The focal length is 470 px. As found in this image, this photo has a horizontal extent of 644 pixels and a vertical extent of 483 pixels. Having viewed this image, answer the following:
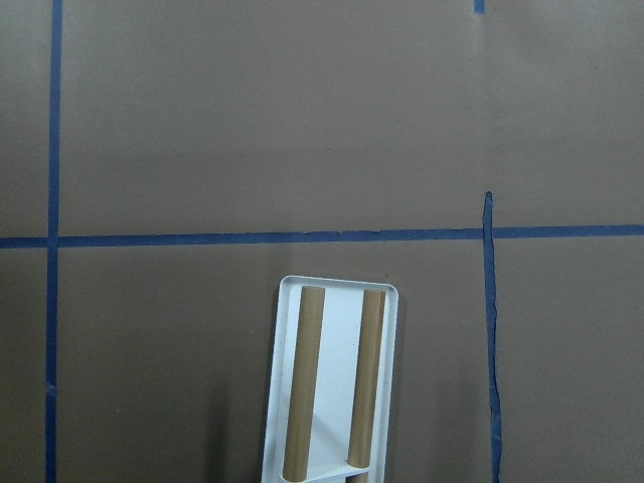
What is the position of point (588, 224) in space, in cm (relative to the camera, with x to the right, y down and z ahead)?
(24.1, -1.8, 42.5)

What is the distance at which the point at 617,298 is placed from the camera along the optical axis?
0.420 m

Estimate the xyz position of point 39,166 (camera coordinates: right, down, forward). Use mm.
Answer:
(-268, -74, 443)

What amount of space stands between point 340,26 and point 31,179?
32.6 cm

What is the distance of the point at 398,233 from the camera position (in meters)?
0.429

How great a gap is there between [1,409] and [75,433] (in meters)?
0.074

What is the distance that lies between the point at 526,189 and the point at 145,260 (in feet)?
1.171

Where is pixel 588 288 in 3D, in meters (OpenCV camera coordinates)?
(0.239, 0.040, 0.421)

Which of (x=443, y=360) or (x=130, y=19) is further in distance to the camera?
(x=130, y=19)

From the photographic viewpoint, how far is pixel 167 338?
430mm

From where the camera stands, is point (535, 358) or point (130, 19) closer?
point (535, 358)

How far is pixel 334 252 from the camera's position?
43.0 centimetres

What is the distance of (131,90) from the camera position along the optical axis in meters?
0.444

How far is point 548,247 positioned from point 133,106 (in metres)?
0.408

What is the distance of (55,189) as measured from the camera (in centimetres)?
44.1

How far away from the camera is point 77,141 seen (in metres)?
0.443

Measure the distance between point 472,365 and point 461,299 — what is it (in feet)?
0.197

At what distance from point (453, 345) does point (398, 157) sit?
7.03 inches

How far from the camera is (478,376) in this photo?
0.420 m

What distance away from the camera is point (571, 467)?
0.413m
